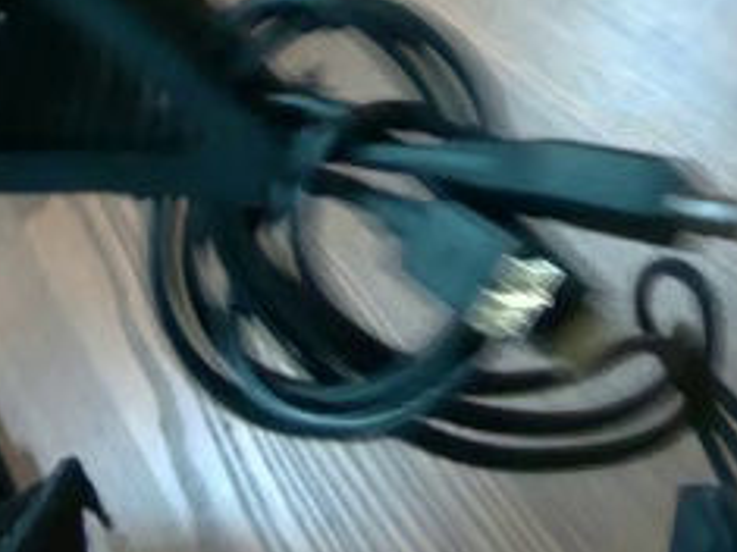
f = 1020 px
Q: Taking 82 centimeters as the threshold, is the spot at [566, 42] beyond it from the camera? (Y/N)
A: N
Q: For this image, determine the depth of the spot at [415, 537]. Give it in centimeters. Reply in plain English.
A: The spot at [415, 537] lies at roughly 44 centimeters from the camera.
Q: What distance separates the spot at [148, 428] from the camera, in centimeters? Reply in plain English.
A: The spot at [148, 428] appears at a camera distance of 55 centimeters.
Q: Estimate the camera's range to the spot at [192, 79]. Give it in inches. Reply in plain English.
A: From the viewpoint of this photo, the spot at [192, 79] is 7 inches away.
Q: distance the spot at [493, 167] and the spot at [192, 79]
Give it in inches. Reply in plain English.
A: A straight line from the spot at [493, 167] to the spot at [192, 79] would be 2 inches long.
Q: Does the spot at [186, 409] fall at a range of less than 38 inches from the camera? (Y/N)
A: Y
